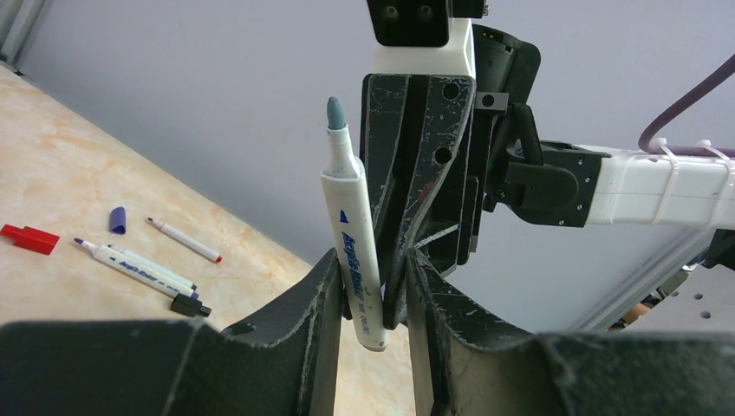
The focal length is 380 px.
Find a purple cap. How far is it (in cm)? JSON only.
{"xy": [118, 212], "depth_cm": 37.1}
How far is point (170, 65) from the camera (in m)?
0.531
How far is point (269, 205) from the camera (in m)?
0.614
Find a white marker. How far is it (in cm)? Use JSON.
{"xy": [343, 175], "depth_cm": 10.2}
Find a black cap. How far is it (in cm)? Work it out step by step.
Location: (187, 307)
Opposite edges: (173, 301), (209, 313)
Span in the image = sqrt((209 - 173)**2 + (313 - 301)**2) = 38 px
Actual span ~ 3.4 cm
Distance = focal length * actual span / span in the image = 380 * 3.4 / 38 = 34.0 cm
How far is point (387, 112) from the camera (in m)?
0.190
